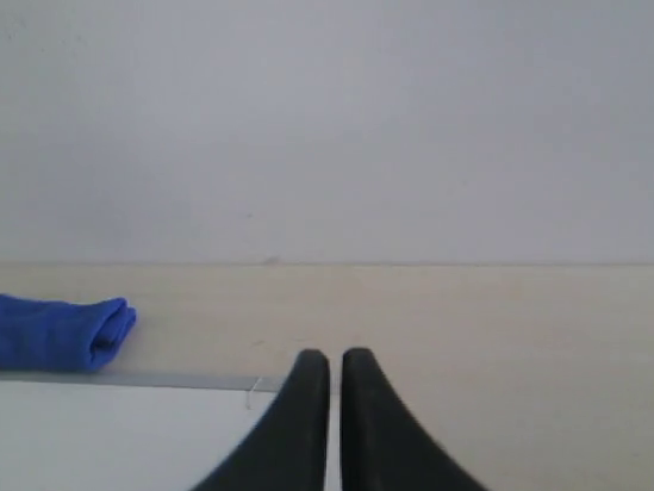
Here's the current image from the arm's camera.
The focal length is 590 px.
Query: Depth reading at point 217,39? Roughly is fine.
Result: 52 centimetres
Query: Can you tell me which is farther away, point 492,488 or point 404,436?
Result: point 492,488
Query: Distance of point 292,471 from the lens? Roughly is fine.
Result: 7 centimetres
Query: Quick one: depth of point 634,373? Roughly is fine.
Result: 47 centimetres
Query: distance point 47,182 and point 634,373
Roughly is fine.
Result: 60 centimetres
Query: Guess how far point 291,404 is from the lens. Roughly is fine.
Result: 9 centimetres
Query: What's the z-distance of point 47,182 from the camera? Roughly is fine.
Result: 65 centimetres
